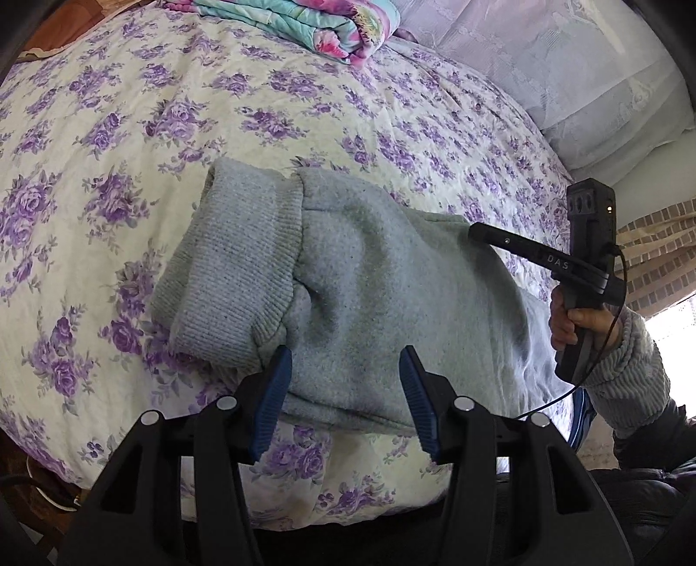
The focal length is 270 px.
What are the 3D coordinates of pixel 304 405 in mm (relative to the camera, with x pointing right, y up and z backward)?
(-21, -60, -126)

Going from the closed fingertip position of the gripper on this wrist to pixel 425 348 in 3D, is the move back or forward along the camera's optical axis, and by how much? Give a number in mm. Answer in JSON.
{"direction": "forward", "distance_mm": 50}

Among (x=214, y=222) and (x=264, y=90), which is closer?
(x=214, y=222)

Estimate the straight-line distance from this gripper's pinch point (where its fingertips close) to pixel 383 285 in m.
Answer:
0.04

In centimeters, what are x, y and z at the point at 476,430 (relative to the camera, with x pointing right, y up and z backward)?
(3.8, -4.1, -6.1)

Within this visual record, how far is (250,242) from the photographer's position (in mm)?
101

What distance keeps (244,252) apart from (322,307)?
0.149 feet

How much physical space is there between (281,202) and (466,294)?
193mm

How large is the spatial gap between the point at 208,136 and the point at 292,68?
0.609 feet

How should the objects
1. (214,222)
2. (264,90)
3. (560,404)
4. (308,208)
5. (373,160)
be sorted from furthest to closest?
(560,404)
(373,160)
(264,90)
(308,208)
(214,222)

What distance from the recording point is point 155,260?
0.13 metres

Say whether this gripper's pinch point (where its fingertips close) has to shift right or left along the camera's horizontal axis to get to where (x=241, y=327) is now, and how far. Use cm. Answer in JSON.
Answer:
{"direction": "left", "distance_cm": 4.0}

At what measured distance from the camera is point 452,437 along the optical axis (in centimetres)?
6.5

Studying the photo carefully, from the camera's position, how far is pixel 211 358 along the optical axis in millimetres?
98

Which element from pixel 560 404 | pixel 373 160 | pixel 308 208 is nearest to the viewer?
pixel 308 208

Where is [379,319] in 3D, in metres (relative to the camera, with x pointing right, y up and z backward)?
(0.019, -0.018, -0.147)

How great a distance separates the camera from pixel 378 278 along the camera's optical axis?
0.476 feet

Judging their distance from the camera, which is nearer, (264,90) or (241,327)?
(241,327)

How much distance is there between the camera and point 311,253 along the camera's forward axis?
11.7 cm

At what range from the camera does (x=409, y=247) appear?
0.17 metres

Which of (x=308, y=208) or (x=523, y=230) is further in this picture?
(x=523, y=230)

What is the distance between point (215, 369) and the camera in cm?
12.6

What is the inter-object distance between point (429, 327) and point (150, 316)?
0.586ft

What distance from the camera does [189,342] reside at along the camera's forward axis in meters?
0.09

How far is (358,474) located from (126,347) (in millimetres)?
165

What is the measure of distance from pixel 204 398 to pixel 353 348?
0.09m

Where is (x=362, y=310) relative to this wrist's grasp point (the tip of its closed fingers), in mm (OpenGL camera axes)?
(9, 23, -10)
